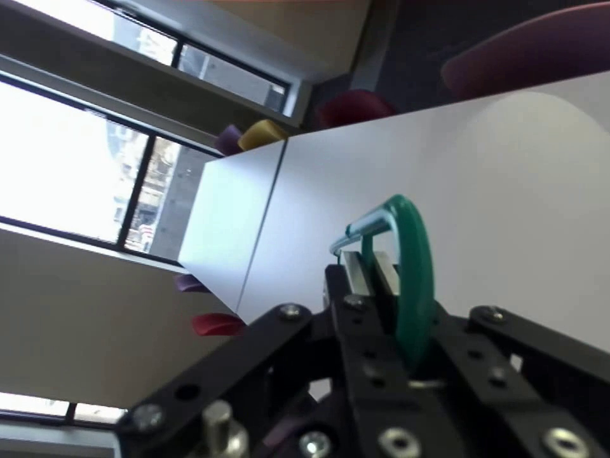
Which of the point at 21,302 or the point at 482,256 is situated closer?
the point at 482,256

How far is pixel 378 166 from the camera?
3.689ft

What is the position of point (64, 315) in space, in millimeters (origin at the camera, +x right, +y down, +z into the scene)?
(-1767, 633, 3092)

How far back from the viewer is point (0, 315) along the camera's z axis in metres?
2.921

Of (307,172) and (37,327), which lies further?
(37,327)

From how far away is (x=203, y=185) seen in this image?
9.639 feet

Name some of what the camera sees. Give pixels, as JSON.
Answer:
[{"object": "hanger", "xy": [417, 279]}]

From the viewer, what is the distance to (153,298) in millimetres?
3347

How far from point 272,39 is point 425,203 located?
7.982 feet

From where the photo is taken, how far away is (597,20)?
693 mm

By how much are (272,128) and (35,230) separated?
2208 mm

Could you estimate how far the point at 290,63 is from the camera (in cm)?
329.0

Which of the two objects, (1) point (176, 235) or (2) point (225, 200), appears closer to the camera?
(2) point (225, 200)

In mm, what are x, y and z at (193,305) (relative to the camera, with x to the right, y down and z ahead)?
(-911, 620, 3499)

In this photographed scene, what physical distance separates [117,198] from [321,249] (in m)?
2.603

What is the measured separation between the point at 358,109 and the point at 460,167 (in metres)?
0.495

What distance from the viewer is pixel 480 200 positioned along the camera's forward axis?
2.648 feet

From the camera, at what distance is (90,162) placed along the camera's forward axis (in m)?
3.228
